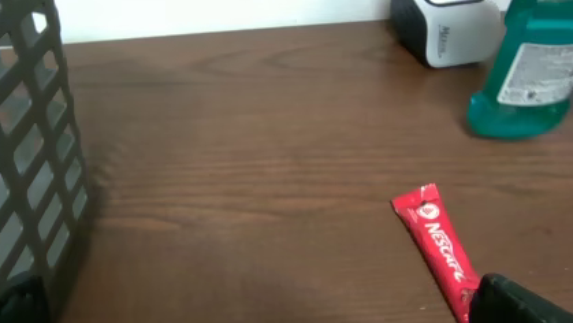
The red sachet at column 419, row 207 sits 24.7 cm from the gripper's fingertips.
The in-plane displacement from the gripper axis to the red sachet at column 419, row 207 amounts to 11.5 cm right and 10.8 cm down.
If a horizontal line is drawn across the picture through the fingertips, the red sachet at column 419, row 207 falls above it.
